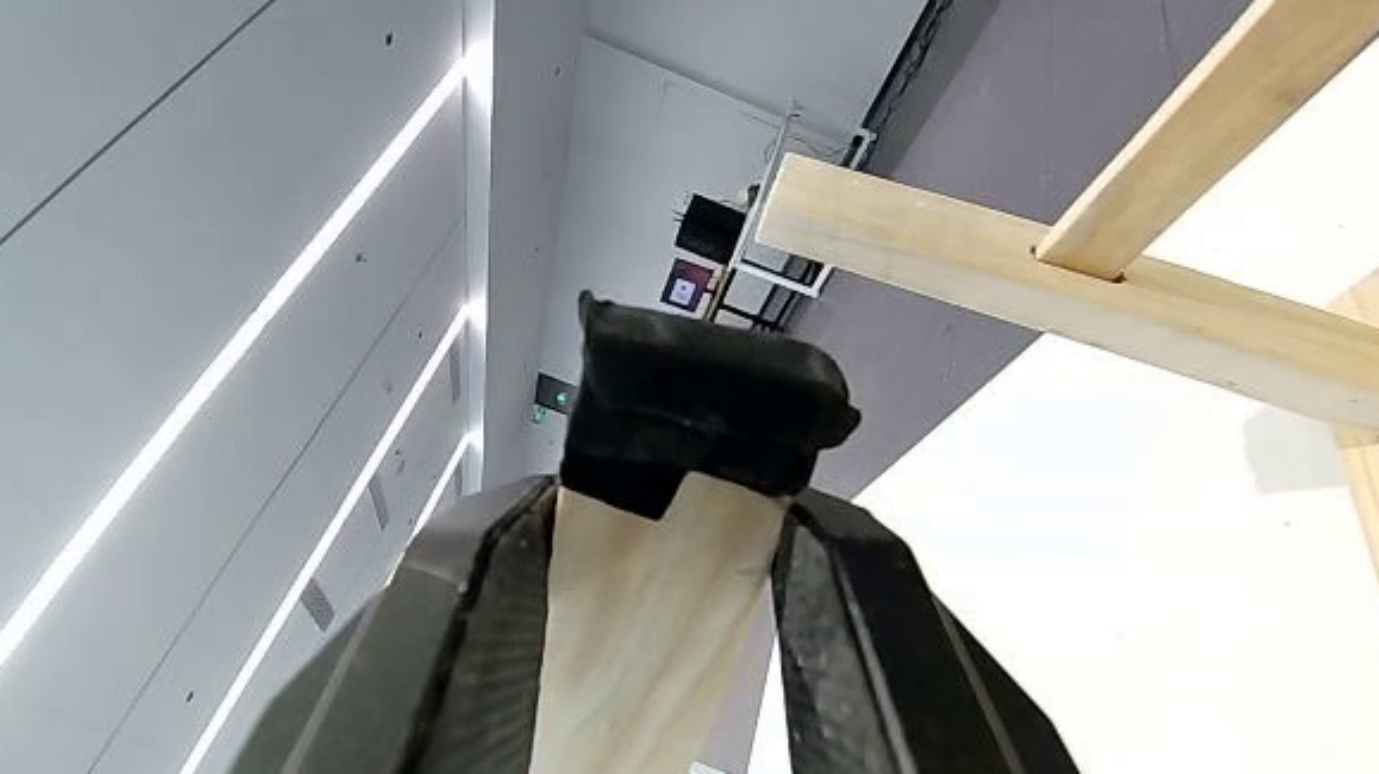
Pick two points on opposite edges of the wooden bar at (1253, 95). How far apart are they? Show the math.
Physical size ≈ 2.6 cm
Edge pixels: (1208, 54), (1281, 122)
Size in pixels = √((1281 − 1208)² + (122 − 54)²) = 100 px
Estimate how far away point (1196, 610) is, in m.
0.298
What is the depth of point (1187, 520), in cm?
32.1
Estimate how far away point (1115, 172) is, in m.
0.209
